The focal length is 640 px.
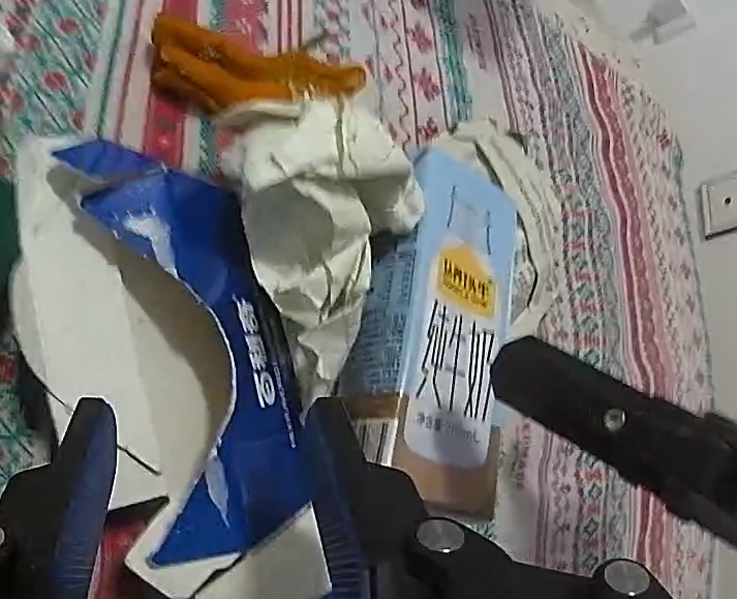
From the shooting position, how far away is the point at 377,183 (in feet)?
0.586

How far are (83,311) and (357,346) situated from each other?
8.5cm

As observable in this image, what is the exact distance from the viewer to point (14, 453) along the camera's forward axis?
0.136 m

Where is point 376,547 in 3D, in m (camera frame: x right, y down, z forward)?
(0.002, 0.034, 0.084)

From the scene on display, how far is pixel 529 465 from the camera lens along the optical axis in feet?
0.908

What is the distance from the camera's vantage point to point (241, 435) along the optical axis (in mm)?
149

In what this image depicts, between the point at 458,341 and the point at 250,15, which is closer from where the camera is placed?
the point at 458,341

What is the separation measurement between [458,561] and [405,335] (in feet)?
0.365

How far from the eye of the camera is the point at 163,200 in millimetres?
150

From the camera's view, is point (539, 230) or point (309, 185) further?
point (539, 230)

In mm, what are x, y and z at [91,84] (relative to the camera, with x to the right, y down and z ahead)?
(-82, -66, 172)

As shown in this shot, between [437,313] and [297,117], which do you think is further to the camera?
[437,313]

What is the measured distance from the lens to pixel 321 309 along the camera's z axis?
164mm

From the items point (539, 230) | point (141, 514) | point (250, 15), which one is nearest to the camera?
point (141, 514)

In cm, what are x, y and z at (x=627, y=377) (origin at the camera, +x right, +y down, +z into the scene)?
(15.8, 4.7, 35.9)

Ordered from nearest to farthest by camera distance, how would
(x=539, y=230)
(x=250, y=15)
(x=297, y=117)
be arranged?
(x=297, y=117) → (x=250, y=15) → (x=539, y=230)

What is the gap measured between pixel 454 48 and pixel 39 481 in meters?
0.298

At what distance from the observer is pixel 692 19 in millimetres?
929

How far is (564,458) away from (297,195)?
21.2 cm

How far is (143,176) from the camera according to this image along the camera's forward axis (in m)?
0.148

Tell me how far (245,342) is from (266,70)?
98 millimetres

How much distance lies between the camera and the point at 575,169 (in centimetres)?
37.5

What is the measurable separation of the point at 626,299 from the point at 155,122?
312mm
